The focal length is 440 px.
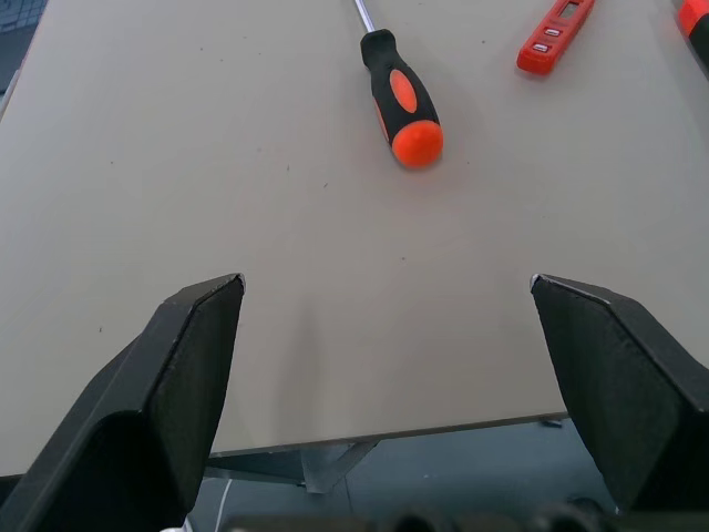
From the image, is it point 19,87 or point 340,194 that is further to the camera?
point 19,87

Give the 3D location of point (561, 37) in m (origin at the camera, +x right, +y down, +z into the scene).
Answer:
(0.097, -0.108, 0.203)

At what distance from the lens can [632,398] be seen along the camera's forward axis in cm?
6.7

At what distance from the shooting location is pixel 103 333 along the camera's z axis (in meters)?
0.182

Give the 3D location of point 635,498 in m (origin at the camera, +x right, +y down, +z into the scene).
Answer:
(0.043, 0.036, 0.067)

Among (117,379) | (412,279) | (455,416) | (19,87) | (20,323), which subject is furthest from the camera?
(19,87)

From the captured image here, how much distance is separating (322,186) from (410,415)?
0.105m

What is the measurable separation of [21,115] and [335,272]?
0.230 m

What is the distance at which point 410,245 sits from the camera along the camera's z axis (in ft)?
0.577

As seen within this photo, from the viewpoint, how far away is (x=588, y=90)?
0.658ft

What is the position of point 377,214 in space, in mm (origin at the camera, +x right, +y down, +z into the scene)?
(10, -22, 186)

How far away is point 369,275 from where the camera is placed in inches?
6.80

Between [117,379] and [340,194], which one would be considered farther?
[340,194]

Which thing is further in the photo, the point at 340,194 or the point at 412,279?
the point at 340,194

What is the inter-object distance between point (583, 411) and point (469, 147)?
5.47 inches

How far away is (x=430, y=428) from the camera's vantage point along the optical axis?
0.145m

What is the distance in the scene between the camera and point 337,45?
24.0cm

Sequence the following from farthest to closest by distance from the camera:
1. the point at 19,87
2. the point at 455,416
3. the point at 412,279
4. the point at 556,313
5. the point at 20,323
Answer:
the point at 19,87
the point at 20,323
the point at 412,279
the point at 455,416
the point at 556,313

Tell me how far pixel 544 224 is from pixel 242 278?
121 millimetres

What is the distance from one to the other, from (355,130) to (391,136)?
2.6cm

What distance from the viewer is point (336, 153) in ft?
0.673

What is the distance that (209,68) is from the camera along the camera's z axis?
0.251 metres
